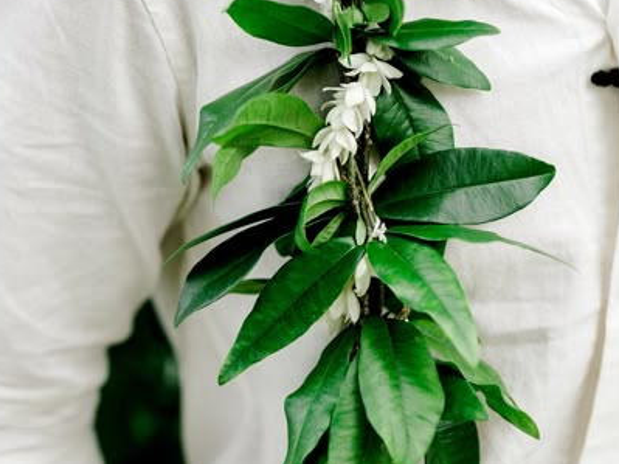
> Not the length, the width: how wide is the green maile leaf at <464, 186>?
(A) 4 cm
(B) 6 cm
(A) 4 cm
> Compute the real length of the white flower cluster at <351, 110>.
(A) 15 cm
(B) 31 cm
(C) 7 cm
(C) 7 cm
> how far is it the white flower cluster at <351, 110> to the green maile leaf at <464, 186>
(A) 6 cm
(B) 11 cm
(A) 6 cm
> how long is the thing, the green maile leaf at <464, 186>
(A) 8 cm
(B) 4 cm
(A) 8 cm
